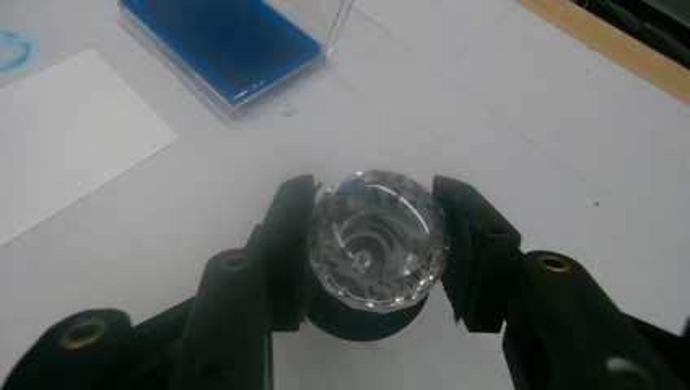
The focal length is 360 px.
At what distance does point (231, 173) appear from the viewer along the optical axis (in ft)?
0.728

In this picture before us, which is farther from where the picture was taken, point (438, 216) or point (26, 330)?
point (26, 330)

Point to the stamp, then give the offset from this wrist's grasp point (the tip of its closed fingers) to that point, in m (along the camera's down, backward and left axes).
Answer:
(375, 247), offset (0.007, 0.023, 0.001)

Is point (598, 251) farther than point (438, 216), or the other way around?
point (598, 251)

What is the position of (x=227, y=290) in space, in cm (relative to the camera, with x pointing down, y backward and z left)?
(1.7, -6.4, 2.1)

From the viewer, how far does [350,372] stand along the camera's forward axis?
17.8 cm

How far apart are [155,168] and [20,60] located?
0.133 metres

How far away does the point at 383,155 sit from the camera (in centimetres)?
24.4

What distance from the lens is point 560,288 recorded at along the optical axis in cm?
6.3

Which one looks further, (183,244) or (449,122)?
(449,122)

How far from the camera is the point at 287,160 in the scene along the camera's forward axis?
0.232m

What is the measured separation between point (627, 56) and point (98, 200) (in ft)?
1.599

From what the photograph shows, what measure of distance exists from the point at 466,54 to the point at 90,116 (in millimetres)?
292

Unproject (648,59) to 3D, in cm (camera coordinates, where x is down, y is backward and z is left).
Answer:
(-14.1, -36.6, -31.7)

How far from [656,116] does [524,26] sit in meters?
0.138

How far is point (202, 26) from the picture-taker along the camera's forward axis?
0.260m

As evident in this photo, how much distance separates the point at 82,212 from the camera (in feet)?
0.648

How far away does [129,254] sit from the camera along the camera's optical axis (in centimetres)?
19.0
